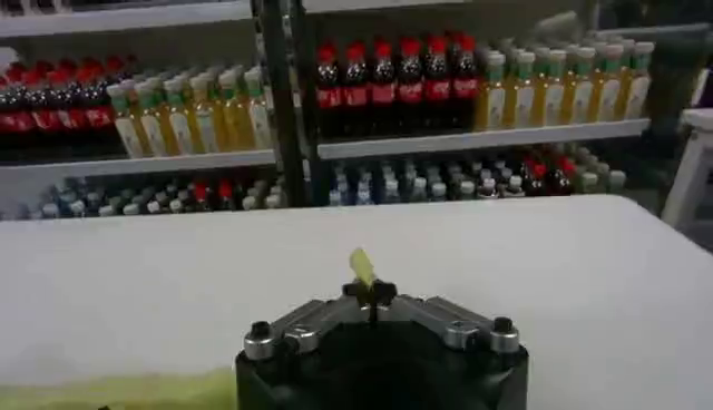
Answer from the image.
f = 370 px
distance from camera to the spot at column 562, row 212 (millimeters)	452
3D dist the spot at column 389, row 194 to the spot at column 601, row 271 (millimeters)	725
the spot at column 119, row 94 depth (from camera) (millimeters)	944
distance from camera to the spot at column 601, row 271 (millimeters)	351
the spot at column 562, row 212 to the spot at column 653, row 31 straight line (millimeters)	839
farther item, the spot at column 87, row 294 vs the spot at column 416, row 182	spot at column 416, row 182
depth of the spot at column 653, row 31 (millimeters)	938
